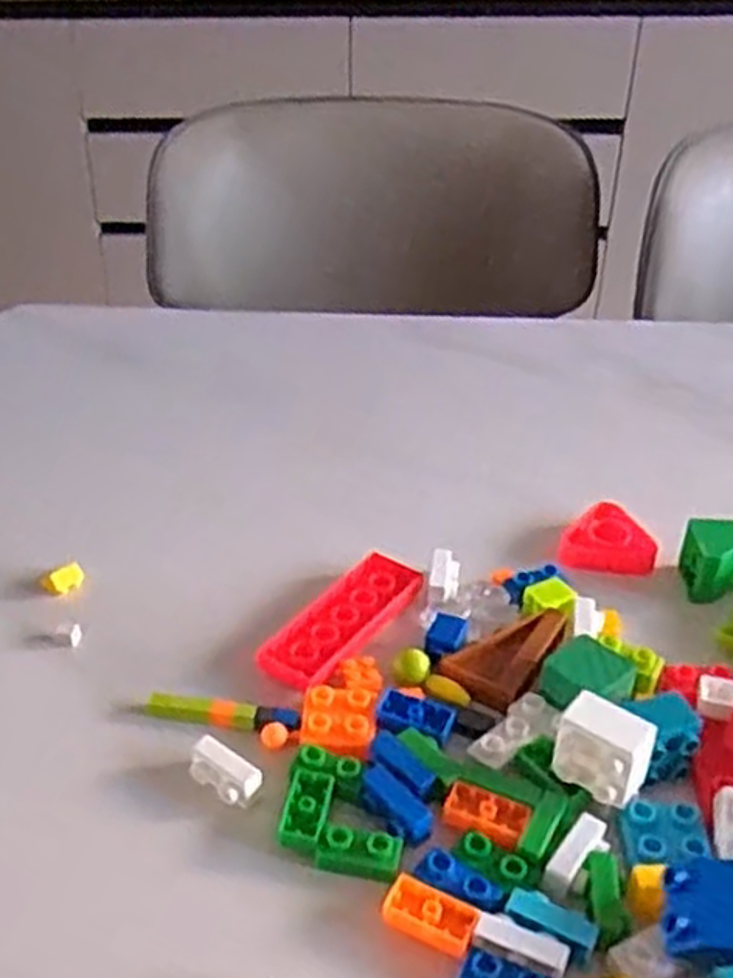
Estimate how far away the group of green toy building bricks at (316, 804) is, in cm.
41.2
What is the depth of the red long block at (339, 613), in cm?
50.8
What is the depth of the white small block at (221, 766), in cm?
42.5
